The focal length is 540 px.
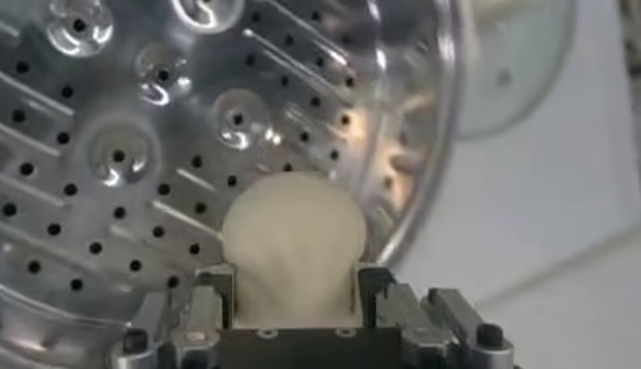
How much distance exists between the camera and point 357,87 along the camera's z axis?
0.341 m

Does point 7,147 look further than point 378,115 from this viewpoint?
No

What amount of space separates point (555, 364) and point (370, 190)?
0.320 m

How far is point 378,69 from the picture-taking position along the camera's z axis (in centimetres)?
33.5

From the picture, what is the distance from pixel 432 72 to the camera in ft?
0.994

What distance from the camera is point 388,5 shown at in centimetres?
32.1

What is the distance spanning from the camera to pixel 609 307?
1.958ft

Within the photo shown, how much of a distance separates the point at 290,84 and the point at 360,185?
7.6cm

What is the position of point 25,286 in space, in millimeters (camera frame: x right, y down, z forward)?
(-160, 56, 280)

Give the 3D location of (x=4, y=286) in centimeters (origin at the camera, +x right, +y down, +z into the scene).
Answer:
(-16.9, 5.5, 27.5)

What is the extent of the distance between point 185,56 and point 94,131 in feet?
0.217

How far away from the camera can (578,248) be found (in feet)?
2.214

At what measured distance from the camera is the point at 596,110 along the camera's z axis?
65.6 centimetres

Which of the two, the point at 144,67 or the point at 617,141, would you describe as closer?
the point at 144,67

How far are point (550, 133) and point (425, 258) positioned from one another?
0.208 metres

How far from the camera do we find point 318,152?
0.339 m
